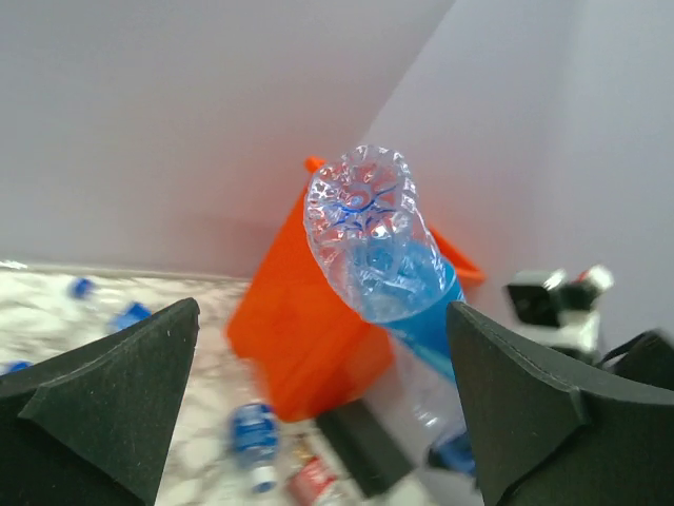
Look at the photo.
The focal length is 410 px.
Query: Taking 40 in as the threshold, is the spot at 19,326 beyond it from the camera? True or false?
Result: False.
Query: Give me the depth of the spot at 206,82. (Unit: inches)
Result: 25.8 in.
Query: I need the depth offset of the spot at 490,122 relative to the spot at 152,385, please. (Unit: inches)
Result: 27.5 in.
Query: Which is the far one, the spot at 507,198 or the spot at 175,92?
Result: The spot at 507,198.
